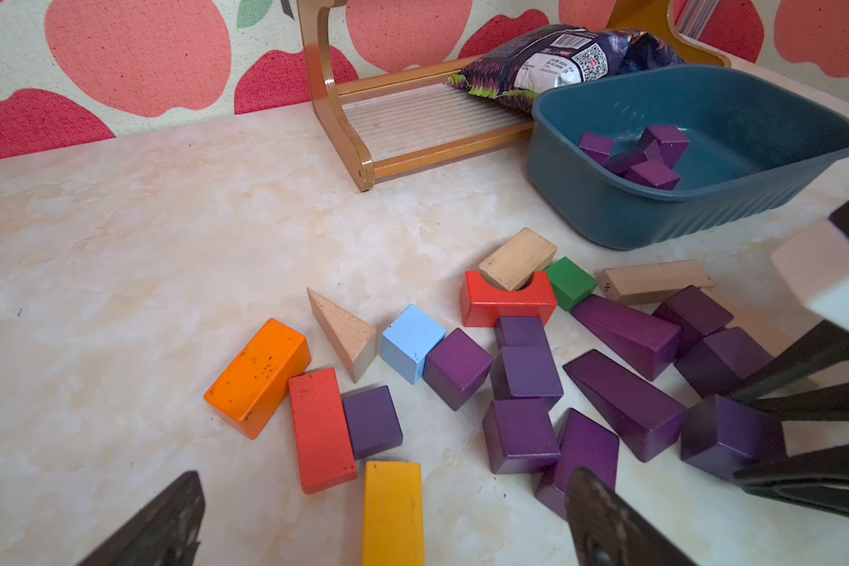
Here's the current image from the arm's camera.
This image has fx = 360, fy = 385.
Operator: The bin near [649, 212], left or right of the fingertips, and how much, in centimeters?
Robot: 19.6 cm to the right
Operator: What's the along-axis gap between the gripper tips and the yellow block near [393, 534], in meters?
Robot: approximately 0.039 m
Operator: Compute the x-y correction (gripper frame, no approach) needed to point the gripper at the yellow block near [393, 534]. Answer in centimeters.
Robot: 0.6 cm to the right, 8.9 cm down
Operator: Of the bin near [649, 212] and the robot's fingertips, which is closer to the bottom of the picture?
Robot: the robot's fingertips
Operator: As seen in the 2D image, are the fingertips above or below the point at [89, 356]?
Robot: below
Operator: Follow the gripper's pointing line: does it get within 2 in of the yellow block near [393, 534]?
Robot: no
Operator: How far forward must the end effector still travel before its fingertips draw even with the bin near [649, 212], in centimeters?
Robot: approximately 19.1 cm
